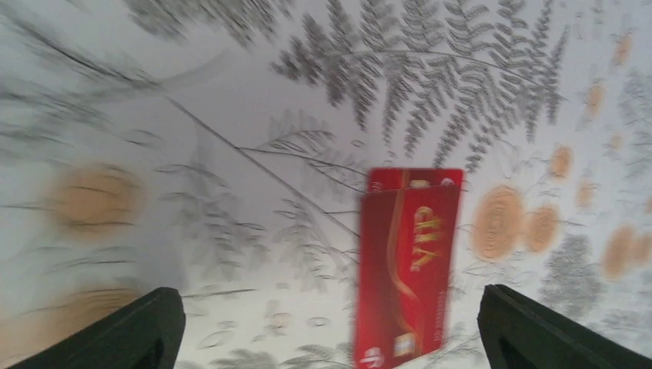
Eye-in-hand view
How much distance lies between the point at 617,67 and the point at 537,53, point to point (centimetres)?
It's about 7.8 centimetres.
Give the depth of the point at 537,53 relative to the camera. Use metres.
About 0.159 metres from the camera.
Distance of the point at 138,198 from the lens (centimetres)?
9.4 centimetres.
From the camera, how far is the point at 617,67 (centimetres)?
It's roughly 19.4 centimetres from the lens.
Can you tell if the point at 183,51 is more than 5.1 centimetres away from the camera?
yes
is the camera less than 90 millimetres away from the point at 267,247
no
